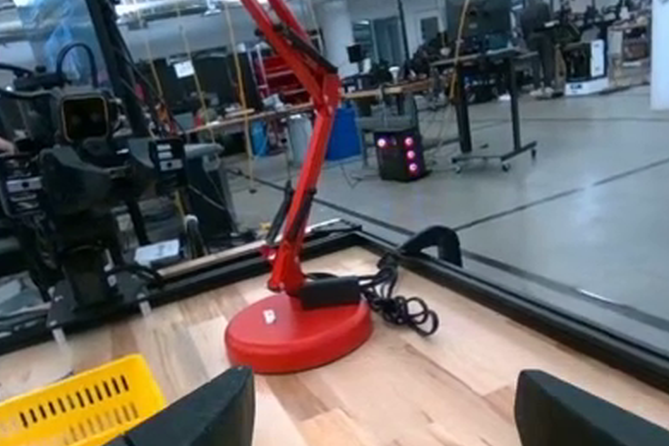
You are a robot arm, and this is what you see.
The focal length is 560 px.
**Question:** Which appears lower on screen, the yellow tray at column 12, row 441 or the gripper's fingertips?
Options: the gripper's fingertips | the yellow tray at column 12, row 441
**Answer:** the yellow tray at column 12, row 441

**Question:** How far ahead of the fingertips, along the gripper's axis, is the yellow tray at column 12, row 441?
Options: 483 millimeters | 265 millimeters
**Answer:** 265 millimeters

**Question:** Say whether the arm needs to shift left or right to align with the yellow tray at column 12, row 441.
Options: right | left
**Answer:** left

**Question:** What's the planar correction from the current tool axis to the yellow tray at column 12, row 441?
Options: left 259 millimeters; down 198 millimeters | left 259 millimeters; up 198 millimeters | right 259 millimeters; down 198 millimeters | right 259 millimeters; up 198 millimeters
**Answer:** left 259 millimeters; down 198 millimeters

